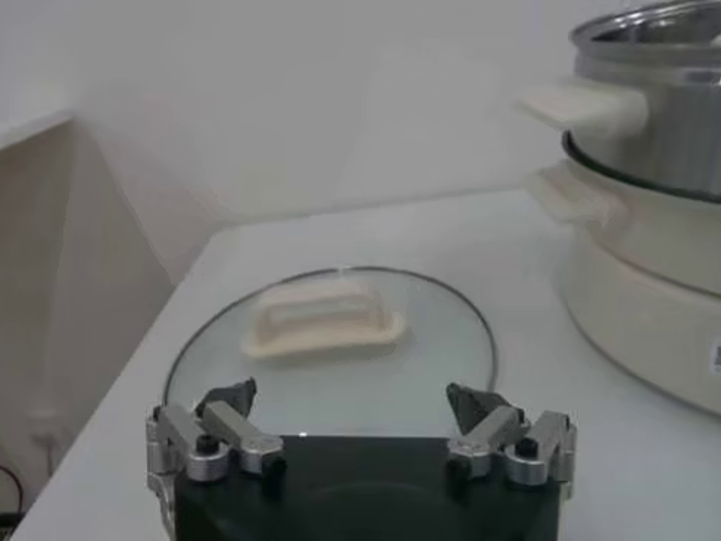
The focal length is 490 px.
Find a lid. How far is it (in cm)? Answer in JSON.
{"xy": [353, 340], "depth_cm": 38.0}
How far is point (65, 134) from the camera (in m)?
0.688
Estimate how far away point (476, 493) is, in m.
0.136
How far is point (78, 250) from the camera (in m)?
0.781
